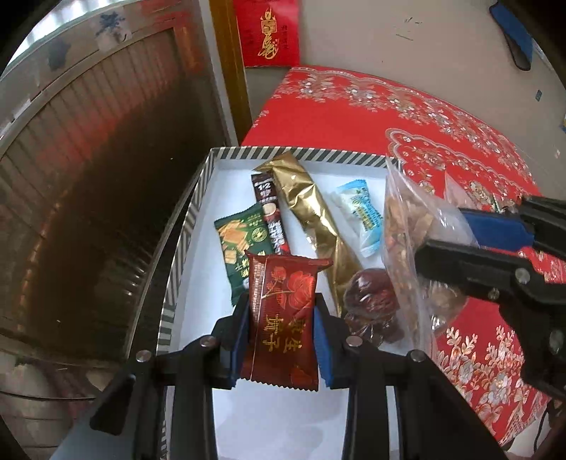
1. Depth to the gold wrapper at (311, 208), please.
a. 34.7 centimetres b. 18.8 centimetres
b. 18.8 centimetres
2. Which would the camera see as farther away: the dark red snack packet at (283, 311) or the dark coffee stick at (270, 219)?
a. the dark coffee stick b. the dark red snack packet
a. the dark coffee stick
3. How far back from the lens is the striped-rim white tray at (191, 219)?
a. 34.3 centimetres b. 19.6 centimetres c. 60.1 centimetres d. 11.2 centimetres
b. 19.6 centimetres
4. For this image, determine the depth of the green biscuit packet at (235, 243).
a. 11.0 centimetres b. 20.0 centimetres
b. 20.0 centimetres
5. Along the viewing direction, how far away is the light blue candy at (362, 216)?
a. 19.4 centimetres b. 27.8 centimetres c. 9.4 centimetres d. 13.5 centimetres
a. 19.4 centimetres
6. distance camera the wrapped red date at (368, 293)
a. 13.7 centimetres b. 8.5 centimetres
a. 13.7 centimetres
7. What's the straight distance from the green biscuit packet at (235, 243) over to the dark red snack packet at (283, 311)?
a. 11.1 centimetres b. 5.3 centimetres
a. 11.1 centimetres
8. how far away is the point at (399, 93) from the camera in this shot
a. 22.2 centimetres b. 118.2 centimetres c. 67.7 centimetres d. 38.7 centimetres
d. 38.7 centimetres
